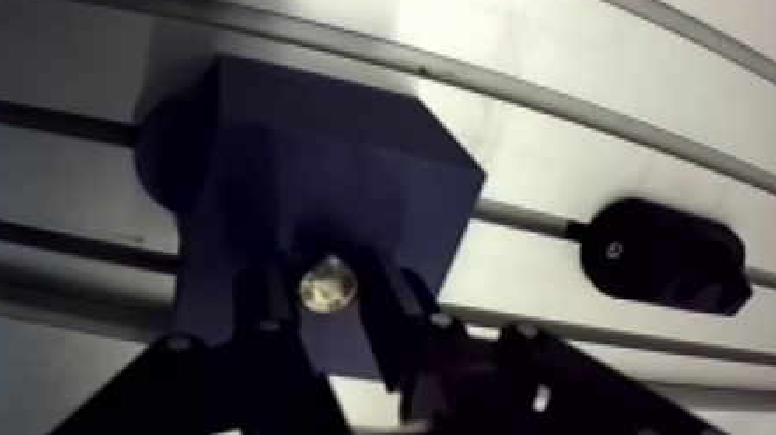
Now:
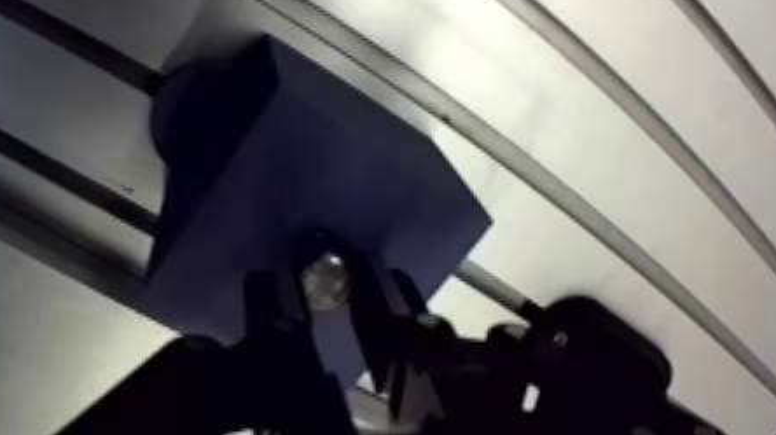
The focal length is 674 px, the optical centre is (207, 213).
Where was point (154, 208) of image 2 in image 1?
[173, 250]
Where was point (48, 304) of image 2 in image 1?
[101, 368]
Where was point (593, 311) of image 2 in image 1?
[641, 209]
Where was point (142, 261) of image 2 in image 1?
[171, 301]
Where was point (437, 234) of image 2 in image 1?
[431, 201]
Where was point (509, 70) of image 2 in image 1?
[469, 3]
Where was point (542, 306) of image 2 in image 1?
[586, 222]
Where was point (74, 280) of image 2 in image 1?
[120, 339]
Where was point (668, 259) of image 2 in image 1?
[701, 133]
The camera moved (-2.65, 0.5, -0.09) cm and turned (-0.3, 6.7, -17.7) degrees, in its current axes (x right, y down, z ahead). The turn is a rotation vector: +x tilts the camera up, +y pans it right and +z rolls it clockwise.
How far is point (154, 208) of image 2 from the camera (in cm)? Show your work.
Match in image 1: (173, 250)
Lens distortion: small
Corrected for the turn = (173, 250) rotated by (0.3, -6.7, 17.7) degrees = (85, 223)
Shift in x = 85 - 154 = -69 px
Pixels from centre = 85 - 207 = -122 px
Depth = (focal length × move right - pixels from centre × move ahead) / shift = (674 × (-2.65) - (-122) × (-0.09)) / (-69) = (-1786.1 - 10.98) / (-69) = -1797.08 / (-69) = 26.0 cm
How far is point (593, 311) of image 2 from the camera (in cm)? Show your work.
Match in image 1: (641, 209)
Lens distortion: too large to triangulate
Depth by eye ≈ 26.7 cm
